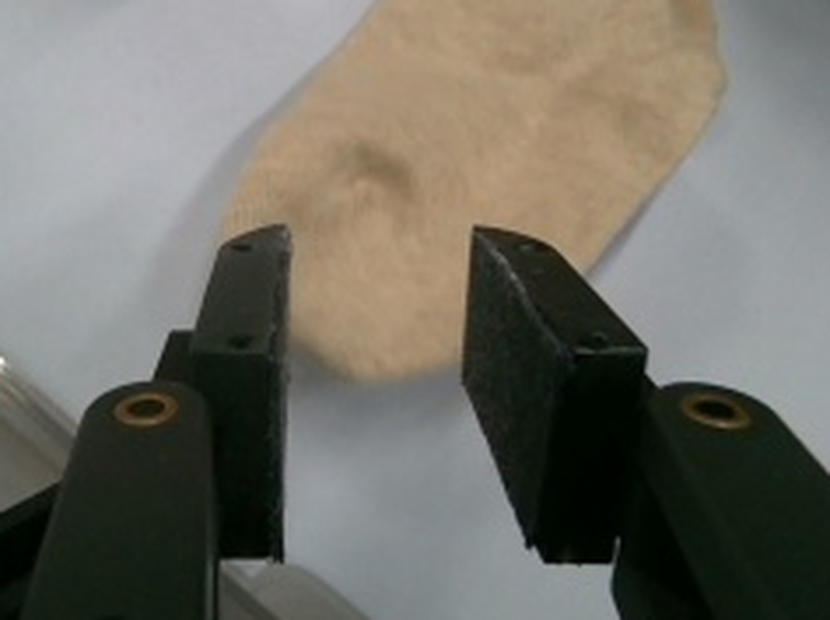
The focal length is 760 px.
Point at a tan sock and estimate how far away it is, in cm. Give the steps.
Location: (509, 103)
Edge pixels: (358, 28), (609, 241)
Apparent span = √((609 - 358)² + (241 - 28)²) = 329 px
Real span ≈ 7.8 cm
Depth = focal length · real span / apparent span = 760 · 7.8 / 329 = 18.0 cm
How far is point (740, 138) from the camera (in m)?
0.21
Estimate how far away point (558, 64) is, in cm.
19.0
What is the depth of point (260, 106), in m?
0.17
